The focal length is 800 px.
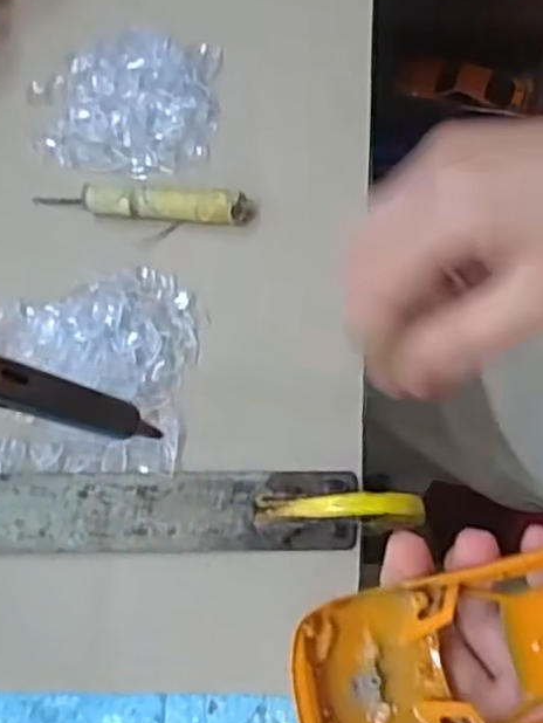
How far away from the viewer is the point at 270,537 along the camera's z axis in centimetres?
28.9

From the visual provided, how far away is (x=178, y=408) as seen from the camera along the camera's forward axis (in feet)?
1.040

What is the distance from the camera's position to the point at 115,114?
0.364 meters

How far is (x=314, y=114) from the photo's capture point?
348 millimetres

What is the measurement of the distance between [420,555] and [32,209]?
0.742 feet

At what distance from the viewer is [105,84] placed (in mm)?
369

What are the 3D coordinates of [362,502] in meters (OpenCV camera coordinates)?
(0.032, 0.049, 0.269)

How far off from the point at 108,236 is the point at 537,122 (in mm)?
181

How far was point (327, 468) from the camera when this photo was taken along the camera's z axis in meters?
0.297

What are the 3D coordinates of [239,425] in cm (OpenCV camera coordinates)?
(-1.0, 2.5, 30.6)

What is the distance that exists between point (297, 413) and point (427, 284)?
0.075 meters

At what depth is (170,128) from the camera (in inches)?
14.11

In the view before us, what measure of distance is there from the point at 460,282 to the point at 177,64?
0.599ft

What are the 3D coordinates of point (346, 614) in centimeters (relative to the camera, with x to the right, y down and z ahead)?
(2.5, 8.1, 24.9)

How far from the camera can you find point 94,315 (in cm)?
32.4

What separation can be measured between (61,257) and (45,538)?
0.117 m

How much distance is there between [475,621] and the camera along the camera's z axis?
258 mm
